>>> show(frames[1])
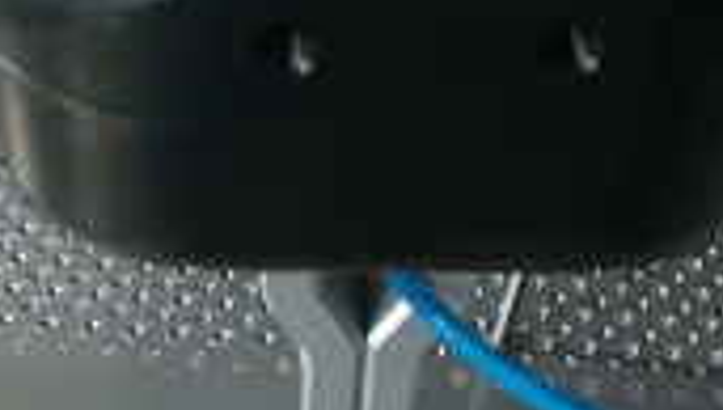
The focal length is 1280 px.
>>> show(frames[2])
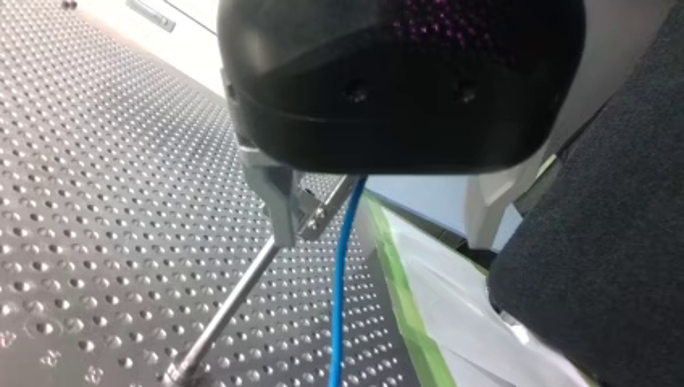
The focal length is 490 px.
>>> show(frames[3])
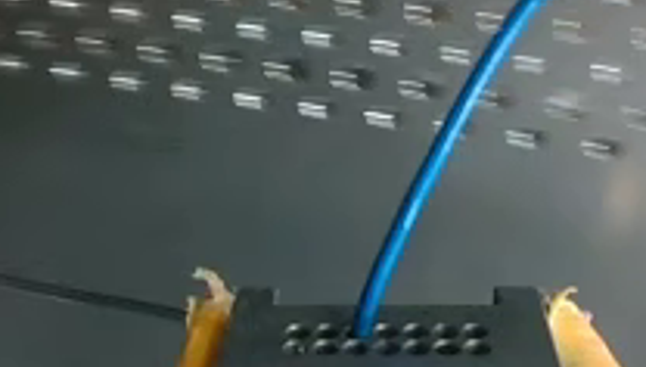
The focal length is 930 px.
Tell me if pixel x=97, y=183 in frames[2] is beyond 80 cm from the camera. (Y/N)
N

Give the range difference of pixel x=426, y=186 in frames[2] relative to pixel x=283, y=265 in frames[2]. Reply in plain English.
Depth difference is 71.1 cm.

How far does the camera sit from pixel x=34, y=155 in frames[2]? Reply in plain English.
Estimated at 34.7 cm.

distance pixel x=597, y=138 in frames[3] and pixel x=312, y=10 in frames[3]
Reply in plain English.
Estimated: 8.6 cm.

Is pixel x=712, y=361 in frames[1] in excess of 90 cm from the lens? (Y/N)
N

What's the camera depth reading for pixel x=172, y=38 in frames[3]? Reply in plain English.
Looks like 27.8 cm.

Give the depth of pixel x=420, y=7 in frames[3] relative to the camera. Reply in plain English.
Roughly 25.5 cm from the viewpoint.

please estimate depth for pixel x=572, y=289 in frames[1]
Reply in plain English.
Roughly 63.3 cm from the viewpoint.

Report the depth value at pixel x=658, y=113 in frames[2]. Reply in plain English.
77.9 cm or so.

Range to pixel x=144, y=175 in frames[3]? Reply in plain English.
Its depth is about 28.8 cm.

